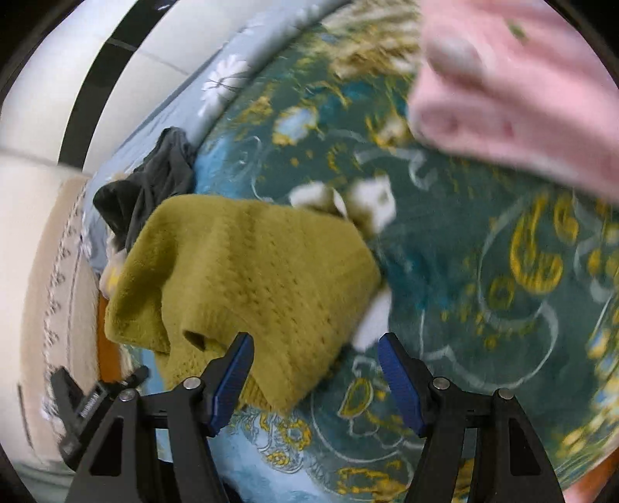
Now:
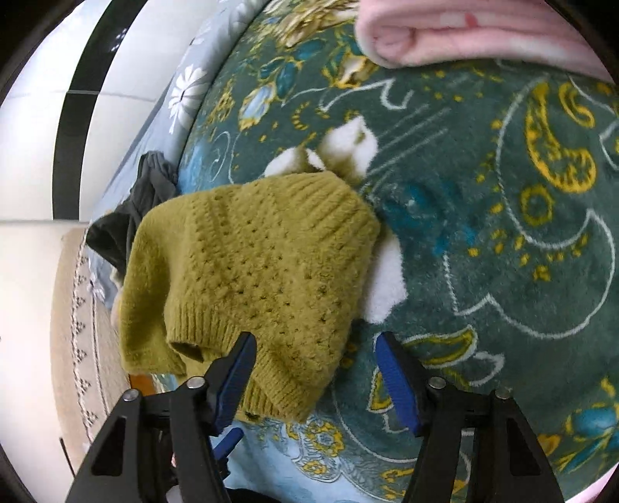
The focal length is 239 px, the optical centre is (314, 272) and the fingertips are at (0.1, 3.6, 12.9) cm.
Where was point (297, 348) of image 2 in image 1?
[296, 357]
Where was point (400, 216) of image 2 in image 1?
[397, 274]
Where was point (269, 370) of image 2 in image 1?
[267, 369]
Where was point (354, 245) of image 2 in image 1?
[359, 290]
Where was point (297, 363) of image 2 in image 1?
[293, 368]
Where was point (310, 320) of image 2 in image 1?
[312, 338]
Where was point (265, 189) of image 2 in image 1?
[294, 220]
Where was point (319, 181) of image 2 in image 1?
[343, 231]
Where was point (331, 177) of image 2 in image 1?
[353, 230]
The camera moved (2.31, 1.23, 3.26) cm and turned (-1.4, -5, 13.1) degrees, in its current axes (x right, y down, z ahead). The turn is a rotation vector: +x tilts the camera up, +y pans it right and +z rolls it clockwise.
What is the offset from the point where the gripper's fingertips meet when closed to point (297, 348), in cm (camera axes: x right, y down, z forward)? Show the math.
Same point in image 1: (296, 357)
Lens distortion: small
With the camera's turn undone = (296, 357) rotated by (1.4, 5, -13.1) degrees = (336, 350)
Disparity in x = 336 - 297 = 39 px
Pixels from centre = 336 - 314 = 22 px
Depth = (focal length * move right - pixels from centre * move ahead) / disparity = (239 * 2.31 - 22 * 3.26) / 39 = (552.09 - 71.72) / 39 = 480.37 / 39 = 12.3 cm
Right of the camera ~ -0.9 cm
Down from the camera ~ 4.1 cm
From the fingertips = (right, down, depth) - fingertips = (-0.9, 4.1, 12.3) - (0.1, 3.6, 12.9) = (-1.0, 0.5, -0.6) cm
Between the fingers? yes
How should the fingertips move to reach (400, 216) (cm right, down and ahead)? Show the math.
Same point in image 1: (397, 274)
Lens distortion: too large to triangulate
Estimated depth ~ 11.4 cm
Right of the camera ~ 4.4 cm
Down from the camera ~ -2.9 cm
From the fingertips = (right, down, depth) - fingertips = (4.4, -2.9, 11.4) - (0.1, 3.6, 12.9) = (4.3, -6.5, -1.5) cm
Between the fingers? no
